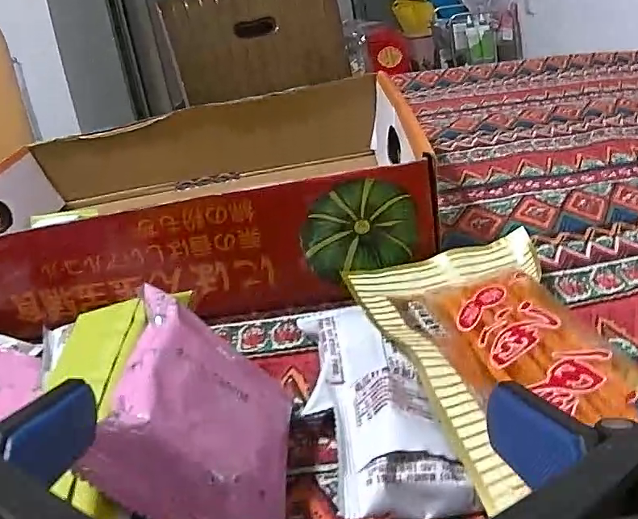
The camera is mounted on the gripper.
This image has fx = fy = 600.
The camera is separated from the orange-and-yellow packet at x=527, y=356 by 206 millimetres.
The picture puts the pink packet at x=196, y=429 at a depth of 172 millimetres.
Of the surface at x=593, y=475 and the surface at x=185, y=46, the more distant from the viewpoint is the surface at x=185, y=46.
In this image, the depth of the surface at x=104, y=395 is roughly 181 millimetres.
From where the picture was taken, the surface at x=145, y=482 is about 158 millimetres away.
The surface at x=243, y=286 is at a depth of 309 millimetres.
